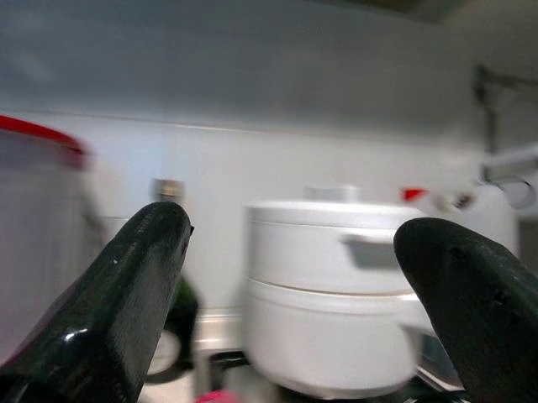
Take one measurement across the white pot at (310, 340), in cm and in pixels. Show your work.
Real size: about 17.1 cm
Edges: (243, 334), (419, 350)
Size in pixels = sqrt((419 - 243)^2 + (350 - 334)^2) = 177 px
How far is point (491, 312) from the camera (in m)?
0.065
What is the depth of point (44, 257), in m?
0.301
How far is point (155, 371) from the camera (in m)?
0.359
